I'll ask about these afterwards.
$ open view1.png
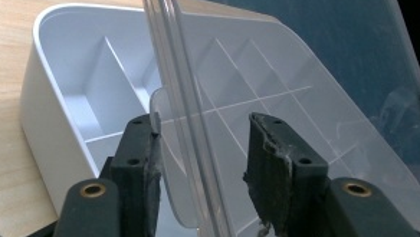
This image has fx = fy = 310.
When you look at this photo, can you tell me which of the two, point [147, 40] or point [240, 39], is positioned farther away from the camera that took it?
point [147, 40]
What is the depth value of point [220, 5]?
18.5 centimetres
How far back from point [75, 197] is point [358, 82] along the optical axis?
21.1 centimetres
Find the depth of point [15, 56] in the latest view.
22.5 centimetres
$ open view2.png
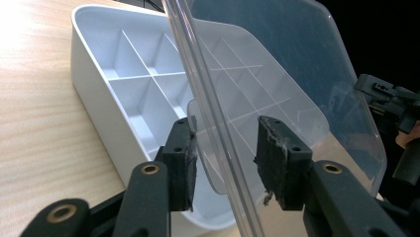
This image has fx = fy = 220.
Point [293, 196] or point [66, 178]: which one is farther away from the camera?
point [66, 178]
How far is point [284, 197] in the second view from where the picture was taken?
7.8 centimetres
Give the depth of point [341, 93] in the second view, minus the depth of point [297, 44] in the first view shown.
5.2 centimetres
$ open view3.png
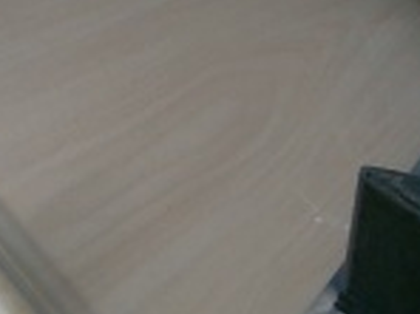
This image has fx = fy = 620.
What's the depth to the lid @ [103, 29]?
21.1 centimetres
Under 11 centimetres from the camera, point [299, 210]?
no
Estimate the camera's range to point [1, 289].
13.9 centimetres
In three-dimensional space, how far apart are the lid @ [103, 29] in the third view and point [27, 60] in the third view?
3.7 centimetres
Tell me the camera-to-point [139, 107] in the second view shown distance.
25.3 centimetres
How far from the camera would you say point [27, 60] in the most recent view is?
18.3 centimetres
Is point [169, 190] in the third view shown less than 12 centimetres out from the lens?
no
